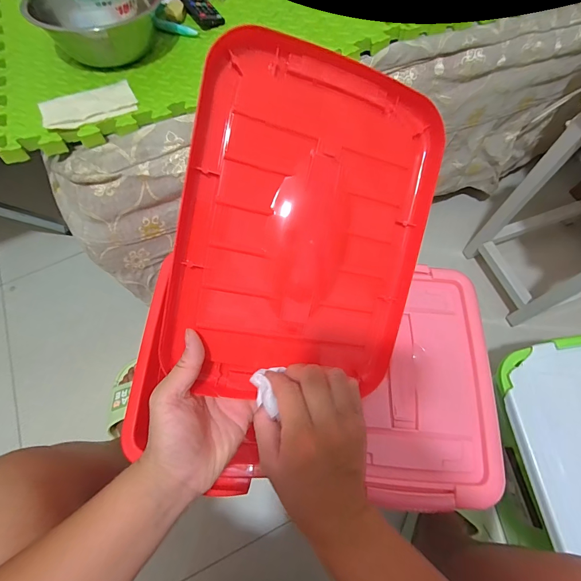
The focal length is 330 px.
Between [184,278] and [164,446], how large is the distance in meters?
0.123

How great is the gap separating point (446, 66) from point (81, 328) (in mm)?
941

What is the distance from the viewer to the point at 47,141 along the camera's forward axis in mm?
420

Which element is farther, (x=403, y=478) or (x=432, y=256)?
(x=432, y=256)

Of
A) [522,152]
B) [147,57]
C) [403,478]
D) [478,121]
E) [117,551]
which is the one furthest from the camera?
[522,152]

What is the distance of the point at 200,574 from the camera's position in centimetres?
63.2

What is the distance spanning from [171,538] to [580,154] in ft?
4.826

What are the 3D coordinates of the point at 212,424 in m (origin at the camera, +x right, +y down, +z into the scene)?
(-0.065, 0.112, 0.275)

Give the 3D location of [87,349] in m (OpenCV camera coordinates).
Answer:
(-0.487, 0.143, 0.793)

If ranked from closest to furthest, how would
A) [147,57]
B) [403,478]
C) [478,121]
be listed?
[403,478], [147,57], [478,121]

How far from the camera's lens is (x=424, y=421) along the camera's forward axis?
1.125 ft

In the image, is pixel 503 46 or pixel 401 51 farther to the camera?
pixel 503 46

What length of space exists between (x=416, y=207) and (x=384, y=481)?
0.268 metres

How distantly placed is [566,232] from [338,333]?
94.4 centimetres

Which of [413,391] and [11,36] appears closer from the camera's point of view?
[413,391]

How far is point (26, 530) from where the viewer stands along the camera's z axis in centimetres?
25.8

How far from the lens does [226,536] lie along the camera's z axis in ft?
2.131

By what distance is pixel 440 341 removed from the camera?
37.6 cm

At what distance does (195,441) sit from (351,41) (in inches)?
22.32

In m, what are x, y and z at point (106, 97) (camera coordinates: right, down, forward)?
(-0.260, -0.272, 0.465)

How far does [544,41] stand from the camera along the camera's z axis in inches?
22.28

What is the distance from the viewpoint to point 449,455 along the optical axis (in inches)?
12.91

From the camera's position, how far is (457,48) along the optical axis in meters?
0.508
